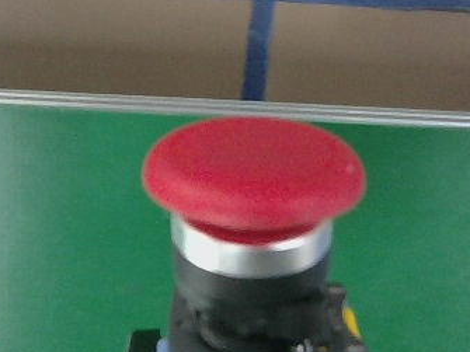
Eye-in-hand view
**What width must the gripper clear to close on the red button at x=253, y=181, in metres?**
0.046 m

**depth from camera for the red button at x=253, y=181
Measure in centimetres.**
12.7 cm

